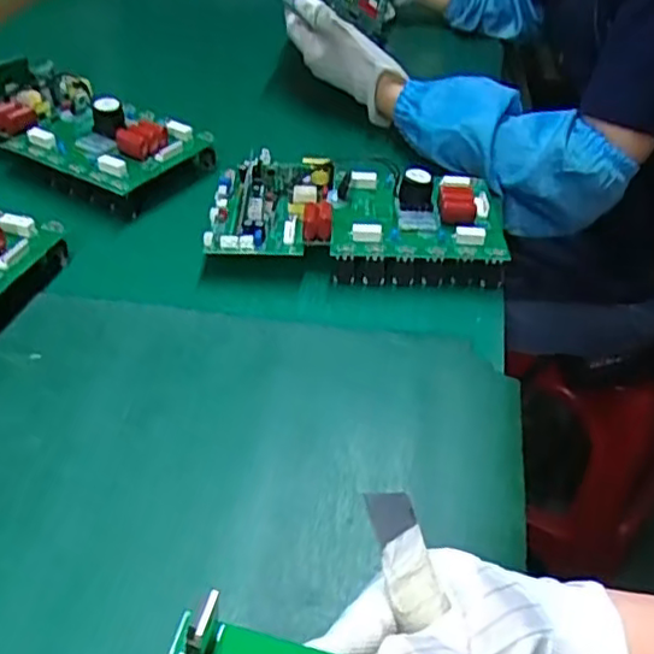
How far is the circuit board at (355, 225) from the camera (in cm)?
57.5
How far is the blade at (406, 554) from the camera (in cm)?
26.5
